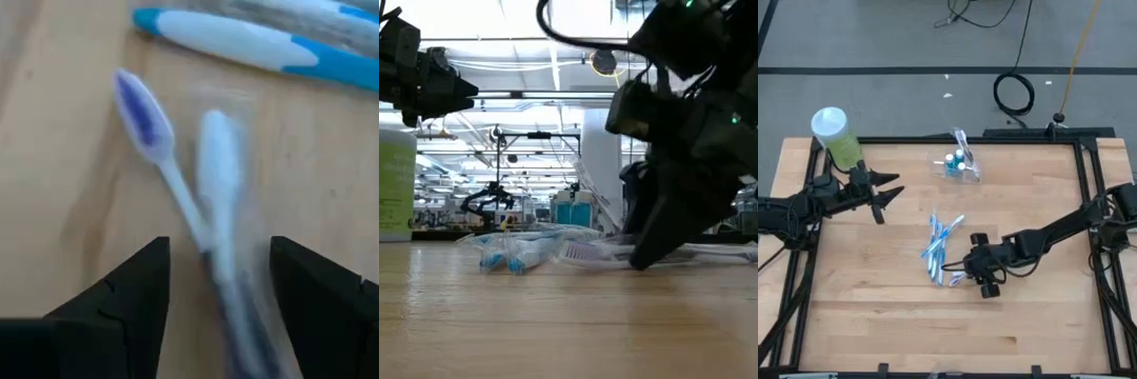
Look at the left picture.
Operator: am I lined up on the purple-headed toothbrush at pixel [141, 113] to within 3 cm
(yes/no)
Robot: no
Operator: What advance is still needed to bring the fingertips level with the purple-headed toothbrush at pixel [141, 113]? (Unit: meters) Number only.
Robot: 0.020
